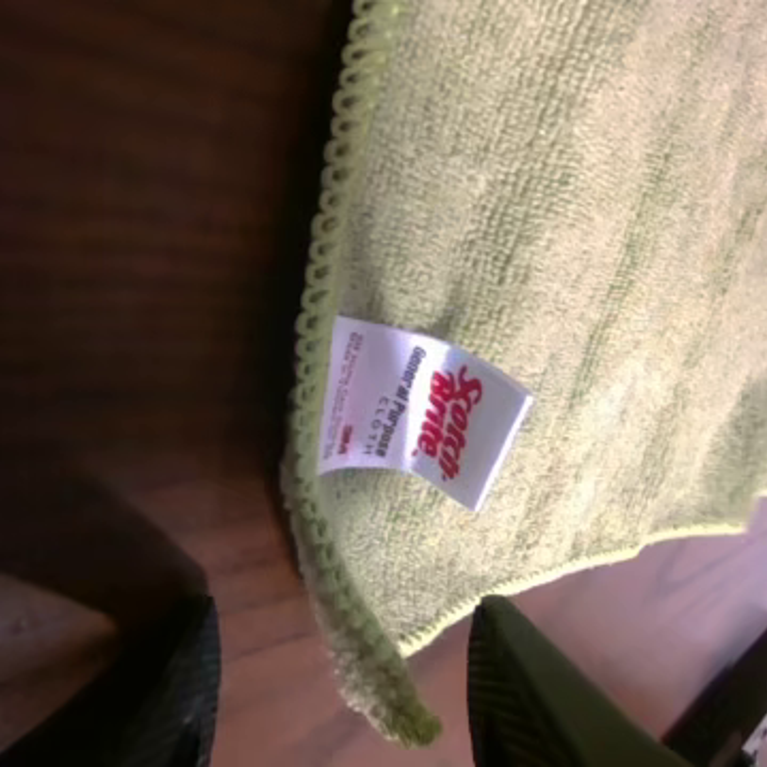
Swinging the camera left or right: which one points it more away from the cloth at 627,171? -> Left.
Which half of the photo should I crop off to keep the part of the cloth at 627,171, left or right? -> Left.
